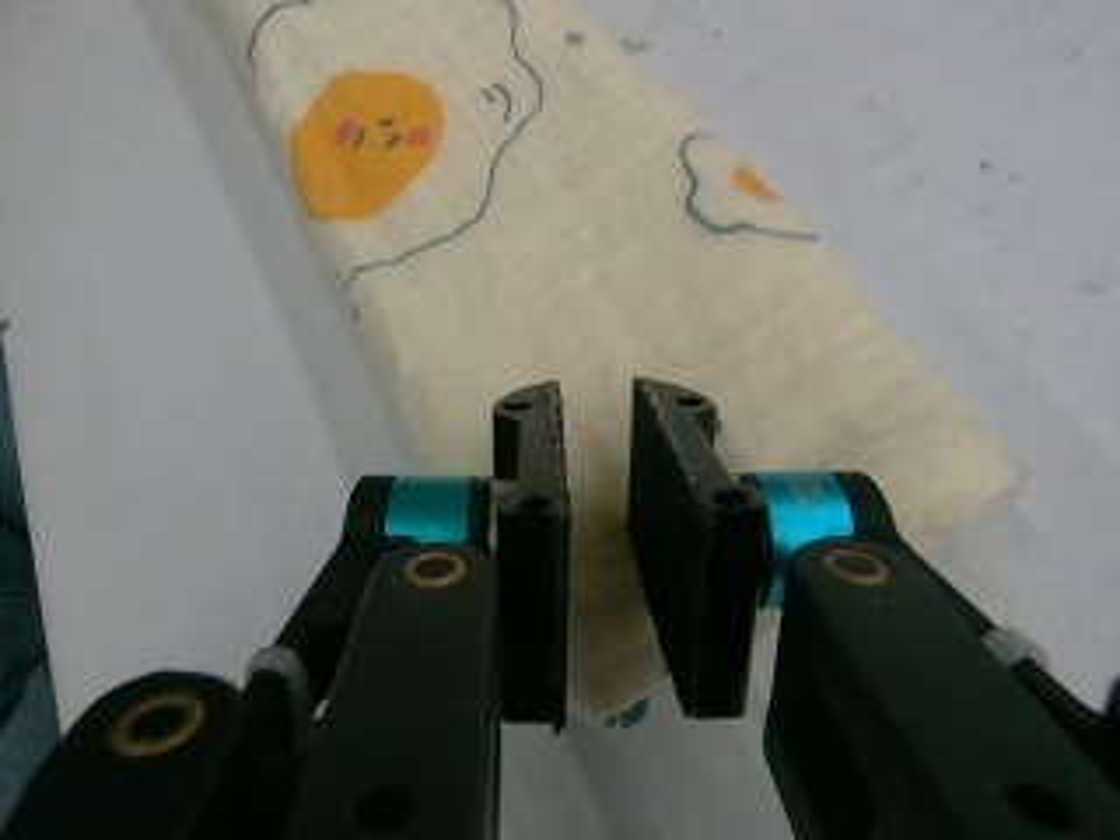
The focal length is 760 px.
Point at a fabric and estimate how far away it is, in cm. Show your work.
Location: (558, 236)
Edges: (388, 383), (747, 165)
Apparent span = √((747 − 388)² + (383 − 165)²) = 420 px
True span ≈ 8.0 cm
Distance from the camera = focal length × true span ÷ apparent span = 760 × 8.0 ÷ 420 = 14.5 cm
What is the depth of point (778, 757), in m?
0.070
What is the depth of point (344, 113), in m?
0.174
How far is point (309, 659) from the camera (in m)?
0.069
